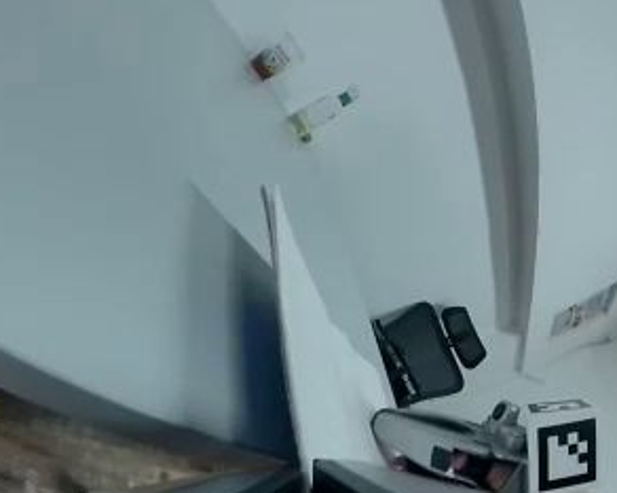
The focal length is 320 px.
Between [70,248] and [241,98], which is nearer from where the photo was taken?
[70,248]

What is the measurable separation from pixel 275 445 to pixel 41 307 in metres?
0.12

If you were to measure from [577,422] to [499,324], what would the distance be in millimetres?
2157

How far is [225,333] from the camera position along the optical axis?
14.9cm

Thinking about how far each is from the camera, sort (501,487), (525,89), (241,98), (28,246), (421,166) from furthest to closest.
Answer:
(421,166), (525,89), (241,98), (501,487), (28,246)

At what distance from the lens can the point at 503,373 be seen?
2269 millimetres

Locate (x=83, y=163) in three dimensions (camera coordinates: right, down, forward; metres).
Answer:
(-0.091, -0.037, 0.116)

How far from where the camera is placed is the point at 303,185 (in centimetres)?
59.4

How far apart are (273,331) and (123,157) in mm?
131

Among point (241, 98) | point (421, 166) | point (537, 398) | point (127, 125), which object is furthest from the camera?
point (537, 398)

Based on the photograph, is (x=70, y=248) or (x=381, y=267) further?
(x=381, y=267)

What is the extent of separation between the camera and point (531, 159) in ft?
3.51

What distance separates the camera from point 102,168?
0.13m

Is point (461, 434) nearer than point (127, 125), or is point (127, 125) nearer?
point (127, 125)

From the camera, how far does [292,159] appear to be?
2.062ft

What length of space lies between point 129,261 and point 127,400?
55 millimetres

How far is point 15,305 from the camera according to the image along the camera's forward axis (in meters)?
0.07

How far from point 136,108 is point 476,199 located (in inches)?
55.17

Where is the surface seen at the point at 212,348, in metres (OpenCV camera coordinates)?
(-0.044, 0.045, 0.136)

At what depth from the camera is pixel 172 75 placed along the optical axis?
0.834ft

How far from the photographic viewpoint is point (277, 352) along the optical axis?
0.19 m

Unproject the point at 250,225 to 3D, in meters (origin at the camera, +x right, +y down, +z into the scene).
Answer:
(-0.046, -0.017, 0.253)

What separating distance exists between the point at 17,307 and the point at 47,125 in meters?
0.08
